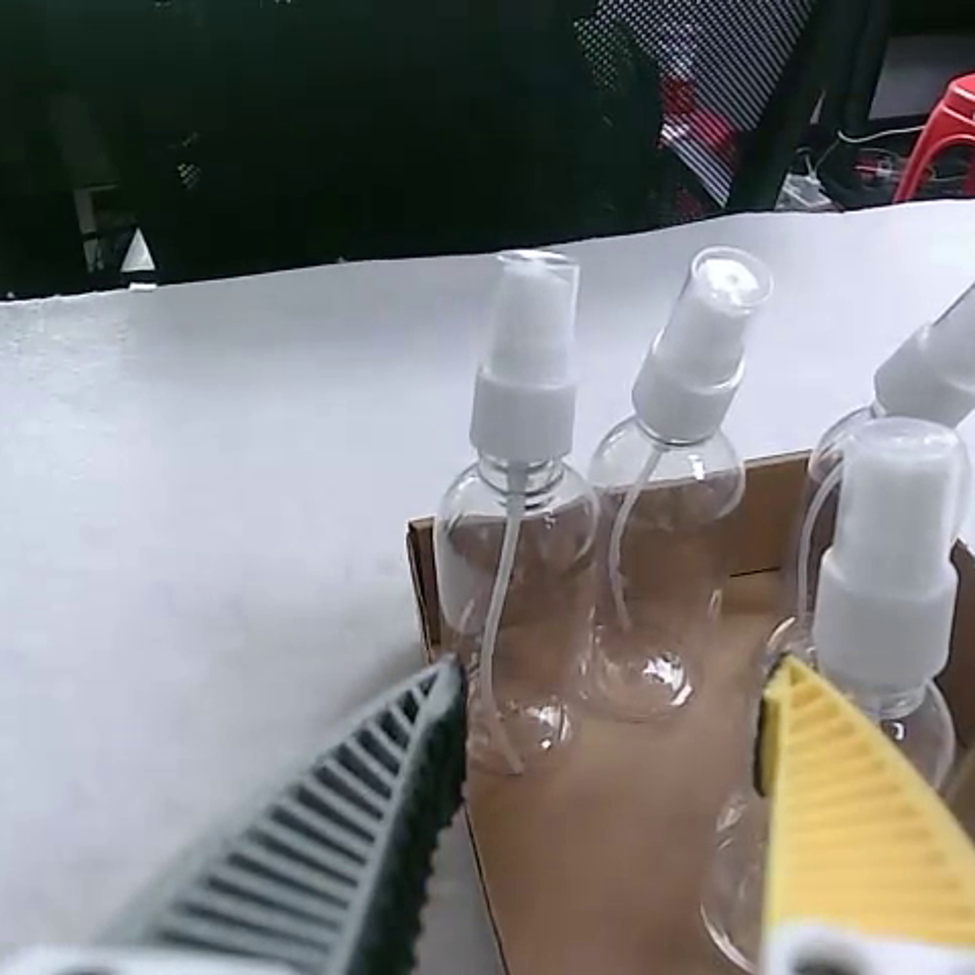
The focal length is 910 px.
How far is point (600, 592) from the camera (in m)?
0.27
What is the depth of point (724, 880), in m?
0.26
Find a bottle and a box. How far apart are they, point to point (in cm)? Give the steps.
Bottle: at (518, 512), depth ≈ 21.3 cm
Box: at (596, 843), depth ≈ 26.4 cm
Difference across the image ≈ 9.9 cm
Depth difference = 26.4 - 21.3 = 5.1 cm
Distance = sqrt(difference across the image^2 + depth difference^2) = sqrt(9.9^2 + 5.1^2) = 11.1 cm
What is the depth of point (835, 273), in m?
0.51
